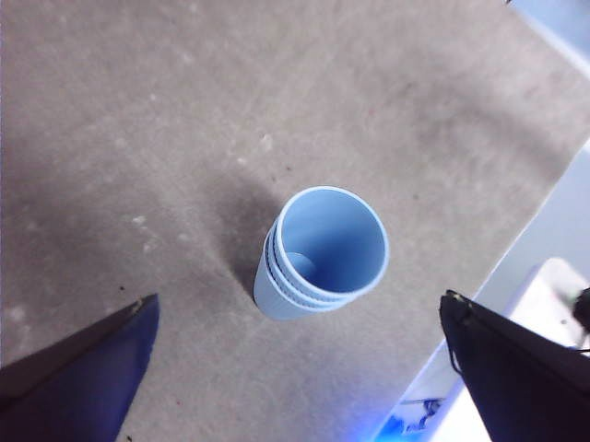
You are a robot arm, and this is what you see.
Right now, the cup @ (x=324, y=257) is 25 centimetres from the gripper tips.
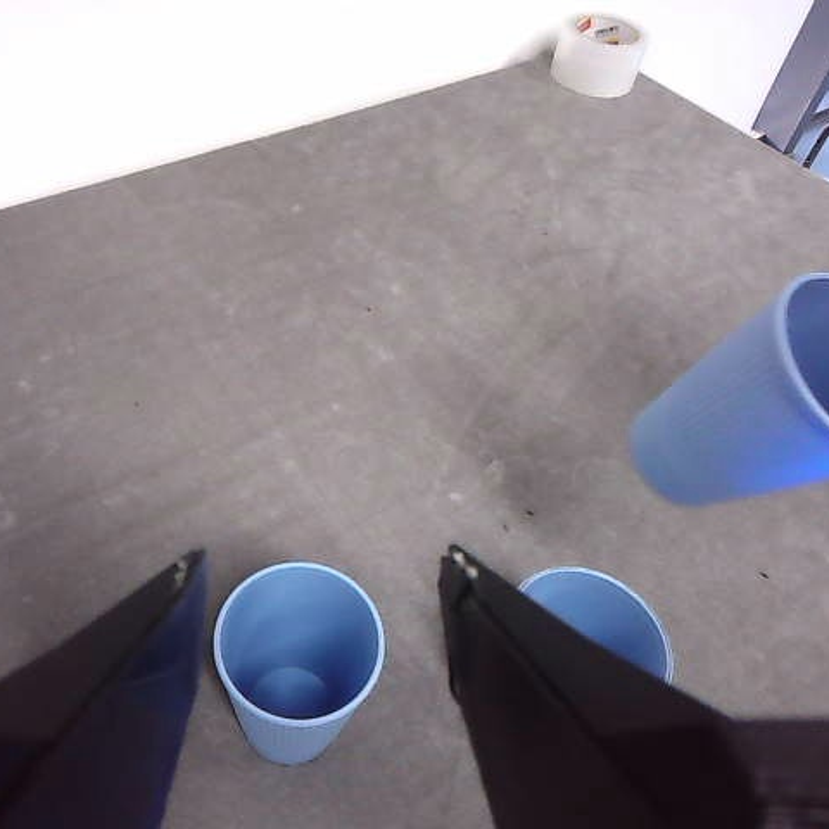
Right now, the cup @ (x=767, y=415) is 31 centimetres from the gripper tips.
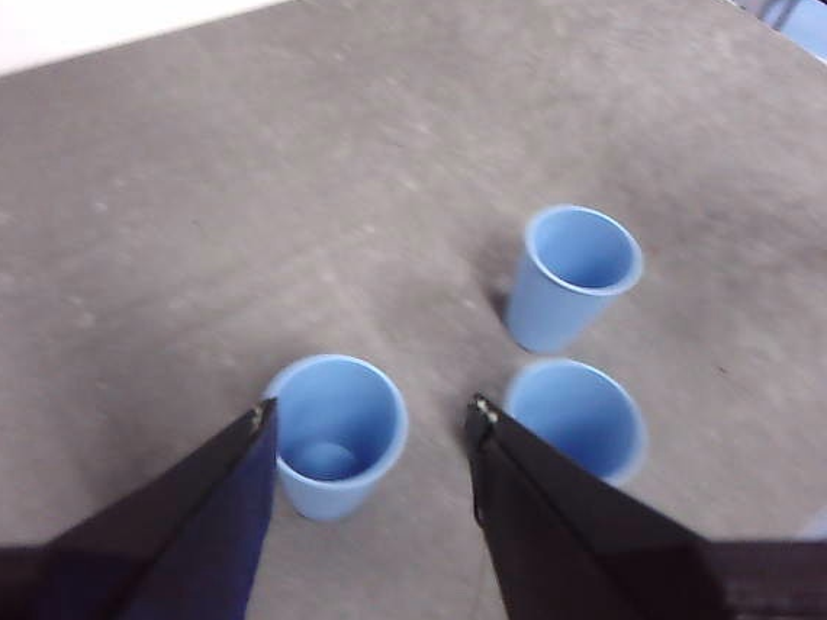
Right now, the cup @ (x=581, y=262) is 43 centimetres from the gripper tips.
